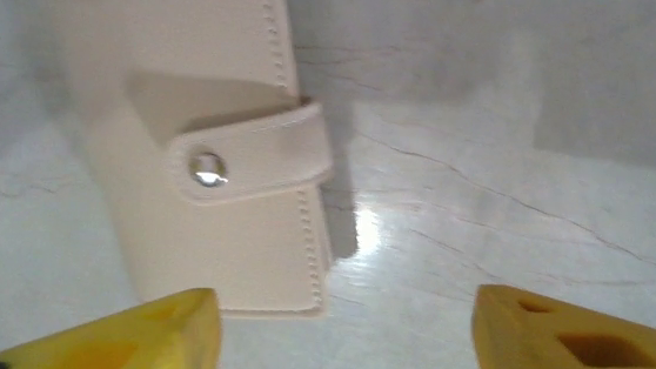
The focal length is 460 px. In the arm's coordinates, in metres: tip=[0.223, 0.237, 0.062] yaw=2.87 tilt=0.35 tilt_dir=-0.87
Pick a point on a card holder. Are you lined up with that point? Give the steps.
Card holder: pixel (189, 125)
Going straight down, the gripper lands at: (393, 208)
Error right in the image: about -0.053 m
Error up in the image: about 0.029 m
Image right, in the arm's axes = (cos(yaw), sin(yaw)) = (cos(2.87), sin(2.87)) = (-0.963, 0.268)
Image up, in the arm's axes = (-sin(yaw), cos(yaw)) = (-0.268, -0.963)
Move = error right * image right + error up * image up = -0.053 * (-0.963, 0.268) + 0.029 * (-0.268, -0.963) = (0.043, -0.042) m
New position = tip + move = (0.223, 0.237) + (0.043, -0.042) = (0.266, 0.195) m
Length of the move = sqrt(0.043^2 + (-0.042)^2) = 0.060 m
Lined up (within 0.02 m)? 0.060 >= 0.02, so no
